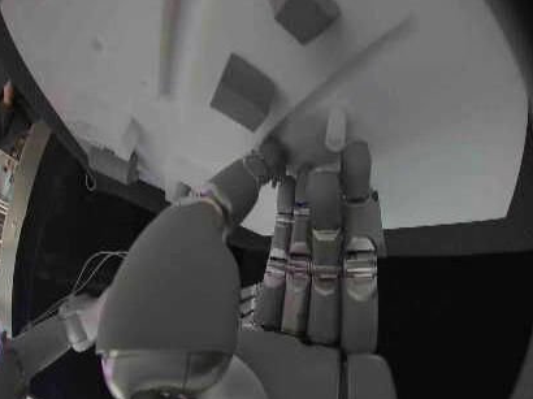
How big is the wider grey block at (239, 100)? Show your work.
Real size ≈ 1.9 cm
Opposite edges: (230, 117), (257, 71)
Apparent size = √((257 − 230)² + (117 − 71)²) = 53 px
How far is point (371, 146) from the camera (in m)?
0.08
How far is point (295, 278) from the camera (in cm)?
8.7
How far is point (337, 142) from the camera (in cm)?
6.8
